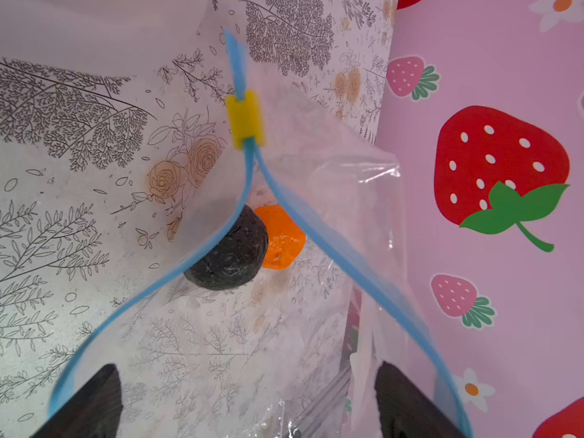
Q1. From the wrist camera view, how far is the orange located at x=287, y=237 from the fingertips, in centimetres? No need to be exact.
A1. 21 cm

